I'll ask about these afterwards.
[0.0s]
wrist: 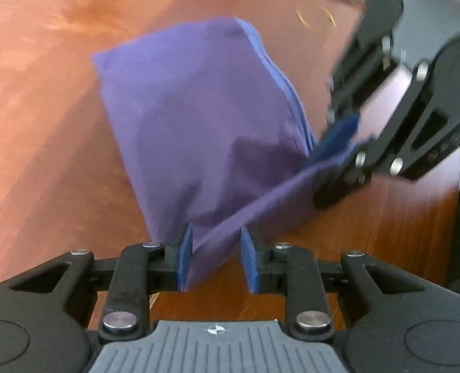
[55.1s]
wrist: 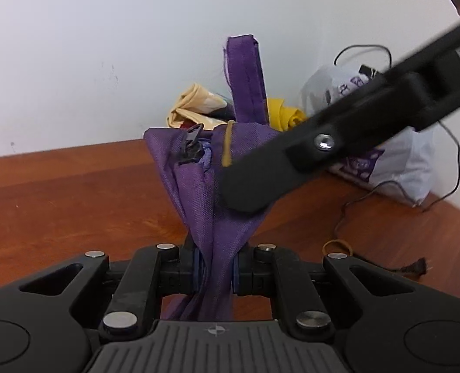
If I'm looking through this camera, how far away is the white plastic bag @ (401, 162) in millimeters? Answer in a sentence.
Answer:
The white plastic bag @ (401, 162) sits about 555 mm away.
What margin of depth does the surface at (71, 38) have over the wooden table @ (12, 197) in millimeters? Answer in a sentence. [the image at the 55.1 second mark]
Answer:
That's about 88 mm.
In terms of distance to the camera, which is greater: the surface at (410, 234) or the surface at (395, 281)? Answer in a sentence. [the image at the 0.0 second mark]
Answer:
That would be the surface at (410, 234).
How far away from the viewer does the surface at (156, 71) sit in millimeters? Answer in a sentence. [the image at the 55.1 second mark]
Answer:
It's about 601 mm away.
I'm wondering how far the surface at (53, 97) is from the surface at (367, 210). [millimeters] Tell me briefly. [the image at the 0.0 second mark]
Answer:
Close to 260 mm.
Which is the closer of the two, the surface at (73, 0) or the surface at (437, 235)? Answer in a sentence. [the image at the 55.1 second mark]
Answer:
The surface at (73, 0) is closest.
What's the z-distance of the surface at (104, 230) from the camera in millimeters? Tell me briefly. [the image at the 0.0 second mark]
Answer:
198 mm, roughly.
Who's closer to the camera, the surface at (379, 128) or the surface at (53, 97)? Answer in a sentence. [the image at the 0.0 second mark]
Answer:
The surface at (53, 97) is nearer.
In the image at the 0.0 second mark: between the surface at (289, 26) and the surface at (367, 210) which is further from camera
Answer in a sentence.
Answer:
The surface at (289, 26), it's more distant.
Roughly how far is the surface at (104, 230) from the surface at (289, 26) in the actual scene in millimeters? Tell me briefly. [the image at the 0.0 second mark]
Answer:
~258 mm
